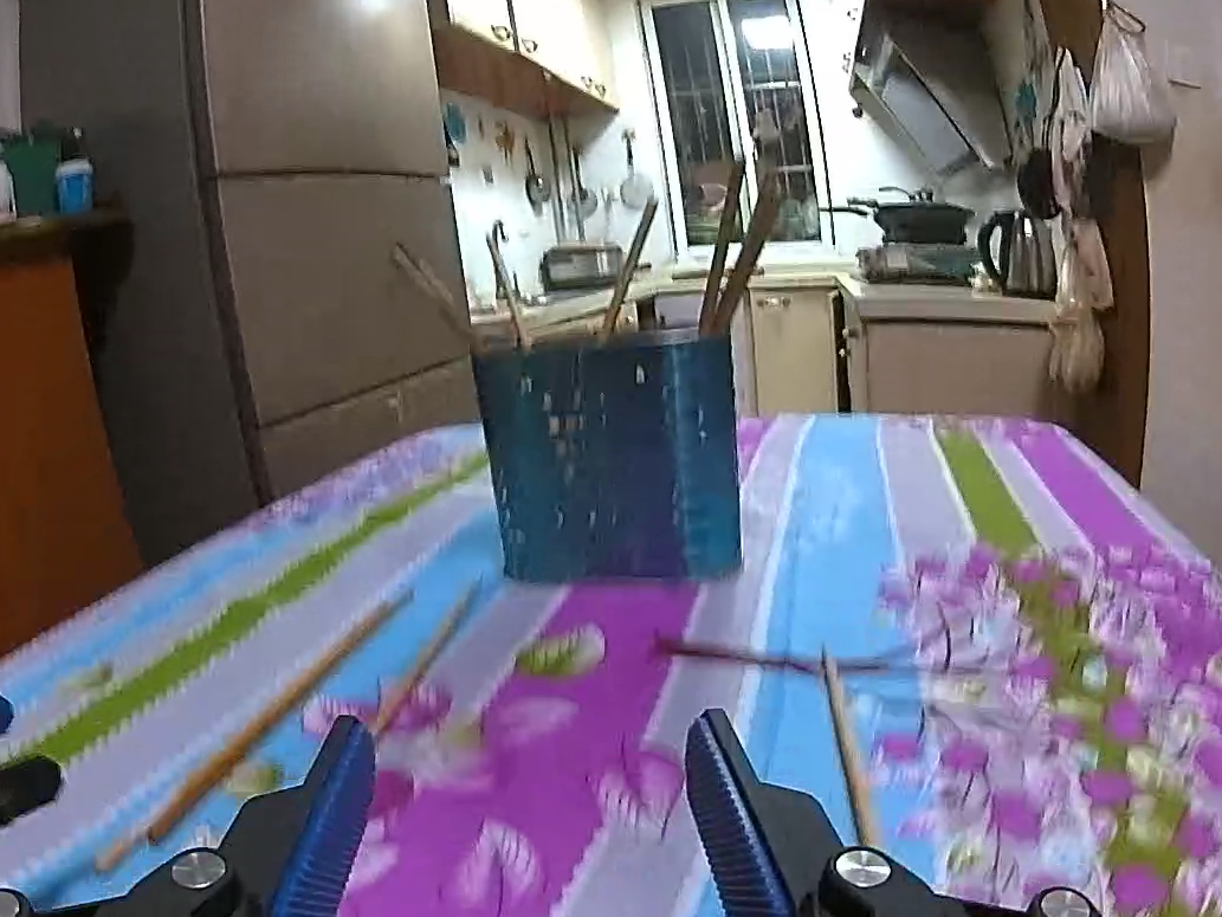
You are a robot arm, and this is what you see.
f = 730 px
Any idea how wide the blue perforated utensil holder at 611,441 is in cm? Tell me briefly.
Close to 14 cm.

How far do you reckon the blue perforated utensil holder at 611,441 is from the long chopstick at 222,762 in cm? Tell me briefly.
The distance is about 25 cm.

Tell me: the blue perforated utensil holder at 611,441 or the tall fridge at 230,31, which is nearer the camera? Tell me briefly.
It's the blue perforated utensil holder.

